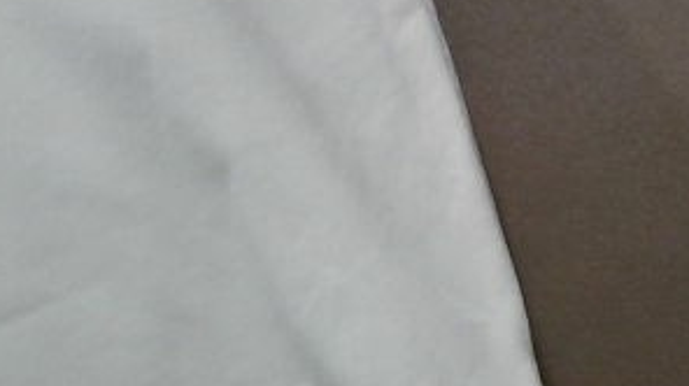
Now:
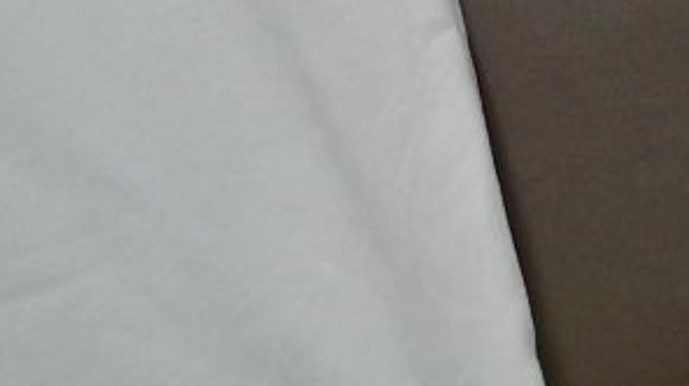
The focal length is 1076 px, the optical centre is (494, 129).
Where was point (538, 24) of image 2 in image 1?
[575, 248]
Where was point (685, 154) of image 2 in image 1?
out of view
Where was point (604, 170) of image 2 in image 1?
out of view
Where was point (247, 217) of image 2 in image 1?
out of view
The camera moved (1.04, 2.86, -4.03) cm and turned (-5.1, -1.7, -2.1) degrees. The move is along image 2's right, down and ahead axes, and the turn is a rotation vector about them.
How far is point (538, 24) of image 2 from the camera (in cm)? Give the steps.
Same point in image 1: (575, 248)
Lens distortion: small
Without the rotation = (575, 248) rotated by (5.1, 1.7, 2.1) degrees = (604, 155)
Shift in y = 155 - 24 = 131 px
Pixels from centre = 155 - 129 = 26 px
Depth = (focal length * move down - pixels from centre * move ahead) / shift = (1076 * 2.86 - 26 * (-4.03)) / 131 = (3077.36 - (-104.78)) / 131 = 3182.14 / 131 = 24.3 cm
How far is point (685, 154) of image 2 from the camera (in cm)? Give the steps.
Same point in image 1: out of view, so can't triangulate
Estimated depth ~ 23.2 cm
